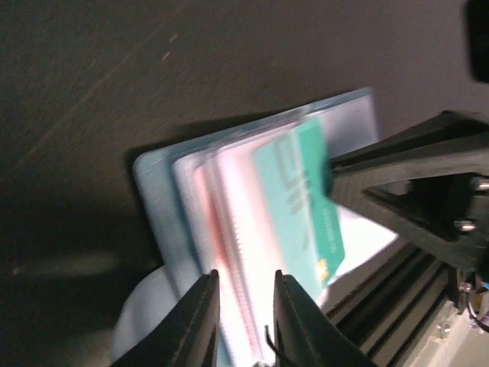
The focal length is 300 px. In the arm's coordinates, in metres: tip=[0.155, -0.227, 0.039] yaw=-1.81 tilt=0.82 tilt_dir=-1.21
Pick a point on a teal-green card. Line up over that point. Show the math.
Teal-green card: at (293, 167)
Spot straight below the gripper: (209, 273)
Offset right in the image ≈ 0.041 m
Offset up in the image ≈ 0.040 m
Image right, in the arm's axes = (cos(yaw), sin(yaw)) = (cos(-1.81), sin(-1.81)) = (-0.237, -0.972)
Image up, in the arm's axes = (-sin(yaw), cos(yaw)) = (0.972, -0.237)
Move = offset right * image right + offset up * image up = 0.041 * (-0.237, -0.972) + 0.040 * (0.972, -0.237) = (0.029, -0.049) m
Target = tip + move = (0.155, -0.227) + (0.029, -0.049) = (0.184, -0.276) m
Length of the move = sqrt(0.029^2 + (-0.049)^2) = 0.057 m
Lined up before the move (within 0.02 m)? 0.057 >= 0.02, so no
